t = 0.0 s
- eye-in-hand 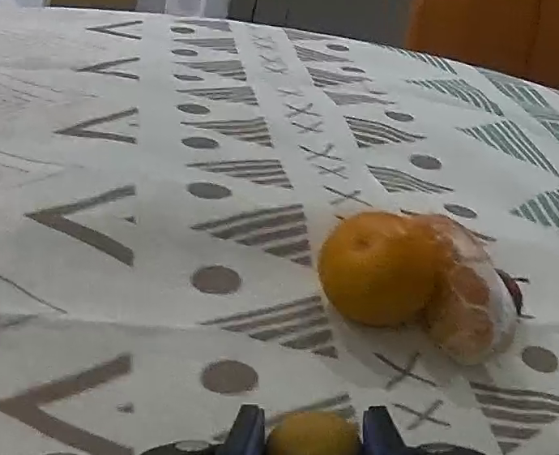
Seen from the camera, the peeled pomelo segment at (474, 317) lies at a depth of 19.6 centimeters.
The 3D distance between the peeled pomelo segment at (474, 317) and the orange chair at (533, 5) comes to 71.3 centimeters.
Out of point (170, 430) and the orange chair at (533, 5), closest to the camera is point (170, 430).
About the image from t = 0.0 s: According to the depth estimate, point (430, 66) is 48.2 centimeters from the camera.
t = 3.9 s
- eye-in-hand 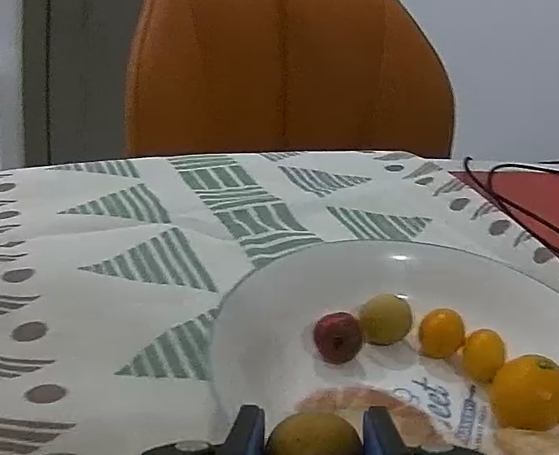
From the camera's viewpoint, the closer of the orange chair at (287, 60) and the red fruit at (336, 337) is the red fruit.
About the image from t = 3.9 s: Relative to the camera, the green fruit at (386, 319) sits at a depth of 29.2 centimeters.
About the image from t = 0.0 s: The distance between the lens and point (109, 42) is 39.7 centimeters.
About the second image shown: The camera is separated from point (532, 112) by 105.4 centimeters.
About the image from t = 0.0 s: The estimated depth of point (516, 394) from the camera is 20.0 centimeters.
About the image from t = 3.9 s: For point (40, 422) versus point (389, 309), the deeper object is point (389, 309).
